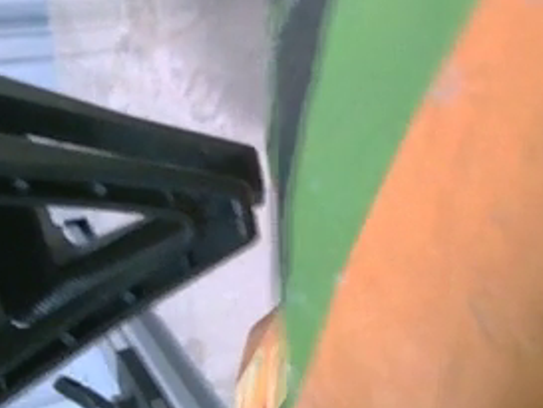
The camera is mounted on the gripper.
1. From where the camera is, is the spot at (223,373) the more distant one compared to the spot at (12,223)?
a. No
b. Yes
b
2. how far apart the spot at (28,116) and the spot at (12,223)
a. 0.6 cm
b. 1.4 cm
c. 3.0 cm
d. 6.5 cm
c
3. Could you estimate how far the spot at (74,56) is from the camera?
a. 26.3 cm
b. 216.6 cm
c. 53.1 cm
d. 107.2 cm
c
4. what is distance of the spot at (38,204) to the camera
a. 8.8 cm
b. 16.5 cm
b
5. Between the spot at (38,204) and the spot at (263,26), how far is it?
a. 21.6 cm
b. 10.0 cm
b
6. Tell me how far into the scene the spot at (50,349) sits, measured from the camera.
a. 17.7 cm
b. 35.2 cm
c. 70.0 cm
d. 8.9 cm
a
